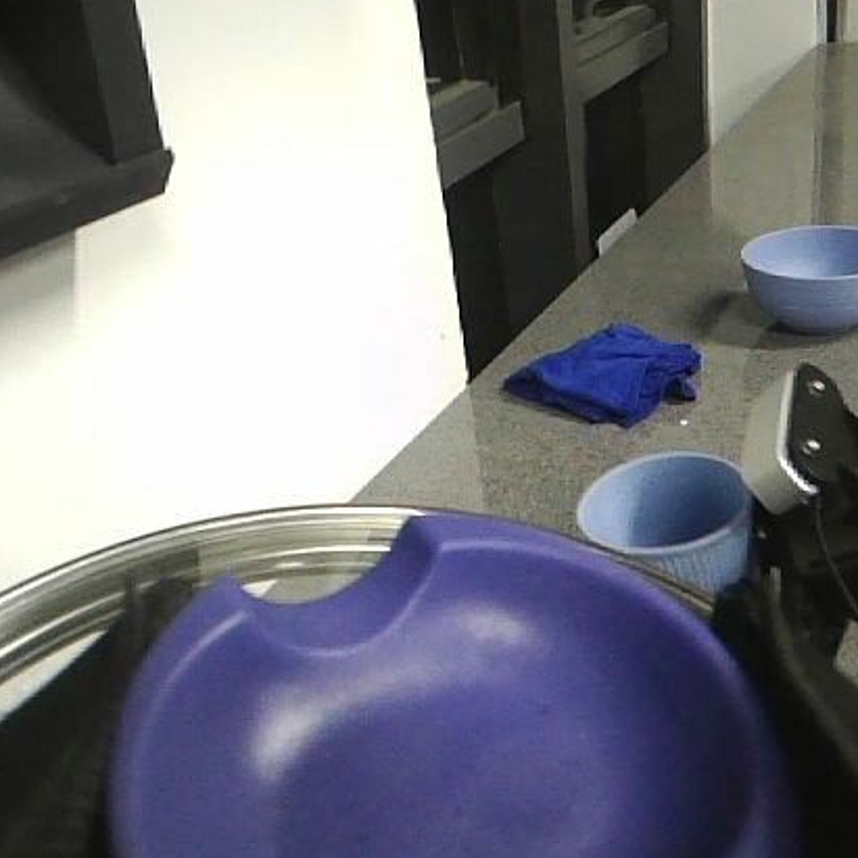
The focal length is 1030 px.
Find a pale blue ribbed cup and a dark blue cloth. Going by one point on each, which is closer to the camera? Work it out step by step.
Pale blue ribbed cup: pixel (675, 508), depth ~ 54.7 cm
Dark blue cloth: pixel (614, 376), depth ~ 89.0 cm
Comparison: 54.7 < 89.0
Closer to the camera: pale blue ribbed cup
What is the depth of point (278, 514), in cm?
22.5
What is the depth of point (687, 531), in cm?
54.8
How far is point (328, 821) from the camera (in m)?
0.088
